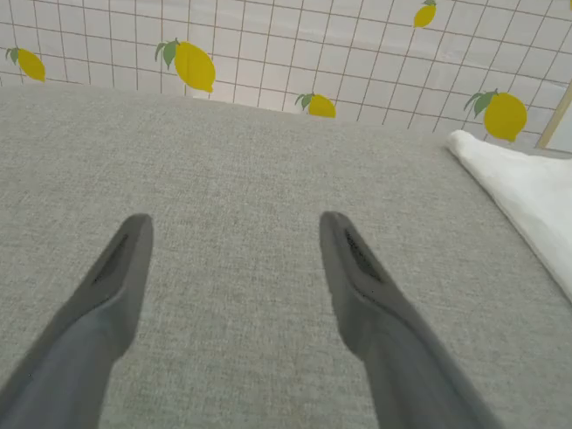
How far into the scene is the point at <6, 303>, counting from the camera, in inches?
Around 6.0 in.
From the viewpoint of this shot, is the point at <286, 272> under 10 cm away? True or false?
False.
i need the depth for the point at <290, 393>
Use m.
Looks like 0.146 m.
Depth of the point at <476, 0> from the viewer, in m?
I'd say 0.729 m.
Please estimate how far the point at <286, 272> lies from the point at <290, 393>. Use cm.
Around 5.5 cm.
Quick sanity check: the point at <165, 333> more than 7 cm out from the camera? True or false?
True.
